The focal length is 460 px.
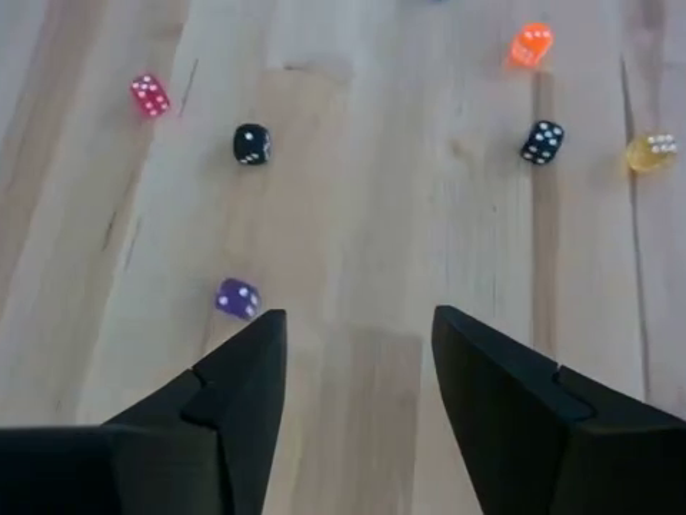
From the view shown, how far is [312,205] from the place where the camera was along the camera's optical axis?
0.682 feet

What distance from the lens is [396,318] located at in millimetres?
193

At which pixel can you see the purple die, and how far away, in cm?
(237, 299), 18.3 cm

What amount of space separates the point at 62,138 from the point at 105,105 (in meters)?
0.026

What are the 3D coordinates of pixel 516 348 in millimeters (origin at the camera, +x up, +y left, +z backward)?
(-16, -31, -85)

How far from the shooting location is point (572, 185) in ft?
0.698

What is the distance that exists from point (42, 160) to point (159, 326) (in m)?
0.102

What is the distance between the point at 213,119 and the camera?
22.1 cm

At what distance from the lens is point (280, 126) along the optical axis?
220 millimetres

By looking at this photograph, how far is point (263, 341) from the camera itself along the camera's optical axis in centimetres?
8.6

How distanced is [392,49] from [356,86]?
29mm

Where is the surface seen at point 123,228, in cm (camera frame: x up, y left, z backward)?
(1.3, 9.8, -20.4)

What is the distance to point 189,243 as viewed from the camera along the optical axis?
7.94 inches

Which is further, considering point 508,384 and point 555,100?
point 555,100

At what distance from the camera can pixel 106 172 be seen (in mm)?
212

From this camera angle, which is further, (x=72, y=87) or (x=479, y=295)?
(x=72, y=87)

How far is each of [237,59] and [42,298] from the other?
0.145 meters

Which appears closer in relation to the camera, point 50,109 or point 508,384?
point 508,384
